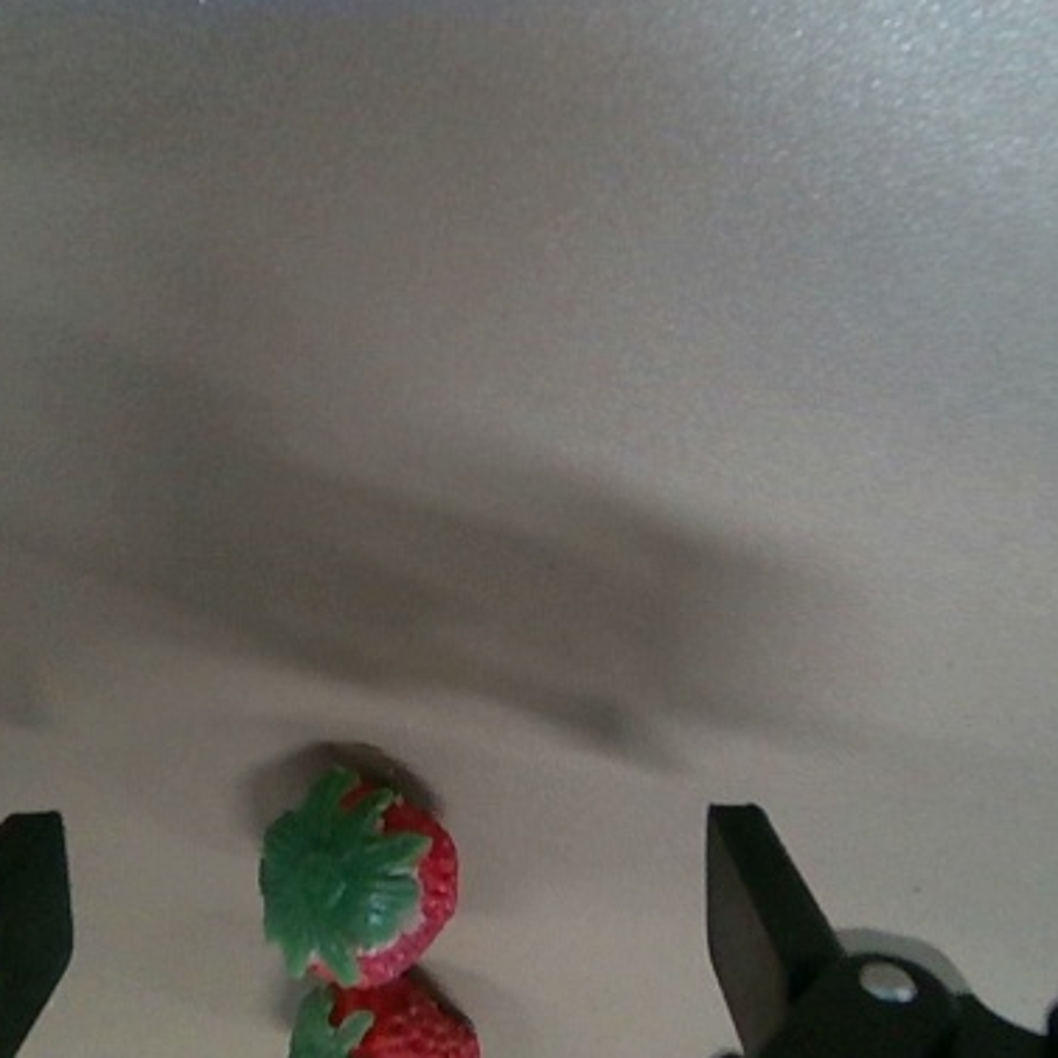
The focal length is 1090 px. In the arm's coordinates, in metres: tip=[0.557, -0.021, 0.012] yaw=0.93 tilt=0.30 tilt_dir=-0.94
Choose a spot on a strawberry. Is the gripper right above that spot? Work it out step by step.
Strawberry: at (357, 865)
Spot straight below the gripper: (405, 752)
Error right in the image ≈ -0.006 m
Error up in the image ≈ -0.009 m
Image right, in the arm's axes = (cos(yaw), sin(yaw)) = (cos(0.93), sin(0.93)) = (0.598, 0.802)
Image up, in the arm's axes = (-sin(yaw), cos(yaw)) = (-0.802, 0.598)
Move = error right × image right + error up × image up = -0.006 × (0.598, 0.802) + (-0.009) × (-0.802, 0.598) = (0.004, -0.010) m
Target = tip + move = (0.557, -0.021) + (0.004, -0.010) = (0.561, -0.031) m
Length of the move = √(0.004² + (-0.010)²) = 0.011 m
Lined up (within 0.02 m)? 0.011 < 0.02, so yes
